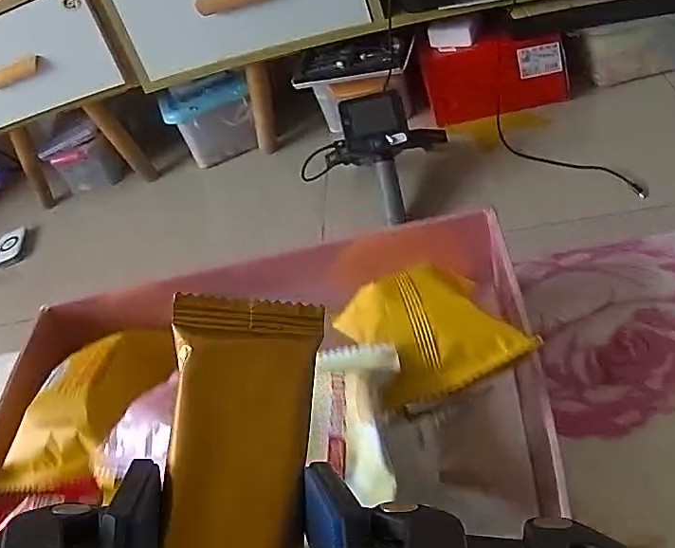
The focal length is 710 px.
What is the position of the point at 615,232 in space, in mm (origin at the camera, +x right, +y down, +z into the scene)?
(346, -53, 826)

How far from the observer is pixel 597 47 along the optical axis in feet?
3.35

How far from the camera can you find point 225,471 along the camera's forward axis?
11.9cm

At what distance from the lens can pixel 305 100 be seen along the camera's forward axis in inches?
46.95

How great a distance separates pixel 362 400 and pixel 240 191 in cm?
92.4

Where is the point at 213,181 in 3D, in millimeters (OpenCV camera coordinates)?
(-206, -156, 1167)

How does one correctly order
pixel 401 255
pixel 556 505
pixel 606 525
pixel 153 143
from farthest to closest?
1. pixel 153 143
2. pixel 401 255
3. pixel 606 525
4. pixel 556 505

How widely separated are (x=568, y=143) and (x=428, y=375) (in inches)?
32.61

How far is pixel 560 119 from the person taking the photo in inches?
40.54

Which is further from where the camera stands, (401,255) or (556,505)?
(401,255)

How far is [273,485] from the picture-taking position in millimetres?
120

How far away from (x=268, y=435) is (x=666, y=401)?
22.0 cm

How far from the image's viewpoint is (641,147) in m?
0.94

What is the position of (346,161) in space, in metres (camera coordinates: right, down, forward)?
(0.015, -0.166, 1.038)

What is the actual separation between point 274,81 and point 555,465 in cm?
101.2

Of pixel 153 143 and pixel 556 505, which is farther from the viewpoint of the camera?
pixel 153 143

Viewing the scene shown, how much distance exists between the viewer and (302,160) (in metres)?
1.13

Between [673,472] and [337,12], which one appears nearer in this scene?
[673,472]

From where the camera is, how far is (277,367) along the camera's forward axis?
0.418 feet

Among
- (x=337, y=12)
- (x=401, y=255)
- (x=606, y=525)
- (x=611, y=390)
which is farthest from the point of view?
(x=337, y=12)

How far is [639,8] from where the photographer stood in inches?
37.77

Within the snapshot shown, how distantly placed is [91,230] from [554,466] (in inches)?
41.97

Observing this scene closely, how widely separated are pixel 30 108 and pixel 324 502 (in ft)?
3.71
